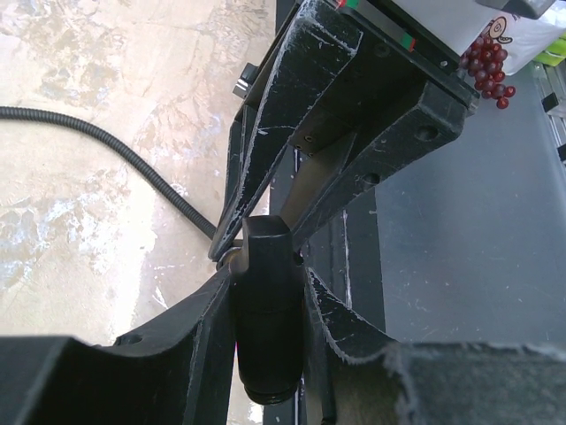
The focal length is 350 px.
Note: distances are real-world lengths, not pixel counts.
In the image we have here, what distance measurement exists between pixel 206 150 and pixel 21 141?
209mm

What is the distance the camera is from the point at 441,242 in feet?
1.62

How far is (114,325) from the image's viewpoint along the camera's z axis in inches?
13.93

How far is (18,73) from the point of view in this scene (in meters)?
0.42

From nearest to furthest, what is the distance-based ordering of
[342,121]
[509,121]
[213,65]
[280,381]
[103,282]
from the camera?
1. [280,381]
2. [342,121]
3. [103,282]
4. [213,65]
5. [509,121]

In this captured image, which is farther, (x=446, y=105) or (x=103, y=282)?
(x=103, y=282)

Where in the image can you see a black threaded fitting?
[265,336]

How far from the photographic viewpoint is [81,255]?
36.9 centimetres

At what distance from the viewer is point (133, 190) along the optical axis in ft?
1.34

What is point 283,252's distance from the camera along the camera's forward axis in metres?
0.11

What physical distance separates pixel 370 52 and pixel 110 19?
1.686ft

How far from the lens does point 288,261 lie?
11.0cm

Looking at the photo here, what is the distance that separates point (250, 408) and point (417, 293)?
0.824 feet

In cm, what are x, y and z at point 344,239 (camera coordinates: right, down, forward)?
(7.3, 3.2, 45.4)

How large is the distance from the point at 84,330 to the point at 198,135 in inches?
10.45

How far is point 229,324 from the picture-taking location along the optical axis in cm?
10.8

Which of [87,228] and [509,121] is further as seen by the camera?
[509,121]

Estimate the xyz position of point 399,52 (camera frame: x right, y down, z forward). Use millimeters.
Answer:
(37, -54, 115)
